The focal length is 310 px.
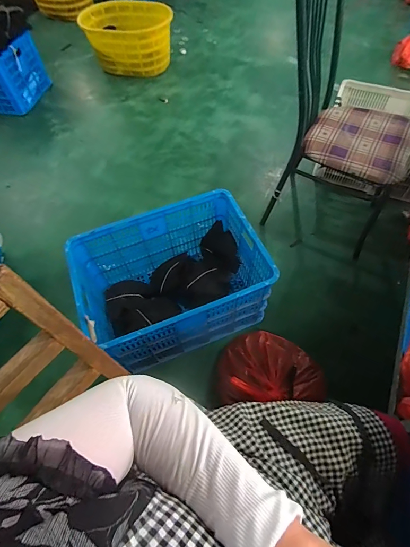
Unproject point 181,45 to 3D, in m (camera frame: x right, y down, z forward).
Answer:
(-0.183, -1.743, 2.351)

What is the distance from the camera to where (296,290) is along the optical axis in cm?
143.5

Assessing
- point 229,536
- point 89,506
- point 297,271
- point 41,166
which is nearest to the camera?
point 89,506

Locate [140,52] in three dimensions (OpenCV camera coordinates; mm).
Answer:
(-421, -1441, 2004)

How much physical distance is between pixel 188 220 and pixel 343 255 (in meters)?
0.703

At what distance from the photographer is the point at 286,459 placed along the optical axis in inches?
18.78

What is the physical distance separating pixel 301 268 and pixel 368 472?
990mm

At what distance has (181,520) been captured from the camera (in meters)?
0.237

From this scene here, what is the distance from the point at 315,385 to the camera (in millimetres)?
1010

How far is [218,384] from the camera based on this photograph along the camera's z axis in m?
1.011

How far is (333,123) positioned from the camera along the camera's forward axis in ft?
3.761

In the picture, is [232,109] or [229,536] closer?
[229,536]

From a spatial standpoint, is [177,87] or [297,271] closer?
[297,271]

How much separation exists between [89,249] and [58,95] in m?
1.584

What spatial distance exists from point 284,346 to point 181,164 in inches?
44.56

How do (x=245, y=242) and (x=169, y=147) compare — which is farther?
(x=169, y=147)

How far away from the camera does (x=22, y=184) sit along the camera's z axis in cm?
166.9

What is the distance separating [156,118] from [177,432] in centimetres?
197.6

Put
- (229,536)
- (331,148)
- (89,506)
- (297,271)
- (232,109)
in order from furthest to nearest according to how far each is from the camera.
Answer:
(232,109), (297,271), (331,148), (229,536), (89,506)

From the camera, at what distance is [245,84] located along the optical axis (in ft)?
6.775

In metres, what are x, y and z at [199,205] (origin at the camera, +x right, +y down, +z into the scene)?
(-0.020, -0.254, 1.152)

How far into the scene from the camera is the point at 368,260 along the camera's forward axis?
1.310 m

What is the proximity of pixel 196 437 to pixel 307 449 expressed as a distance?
0.301 meters
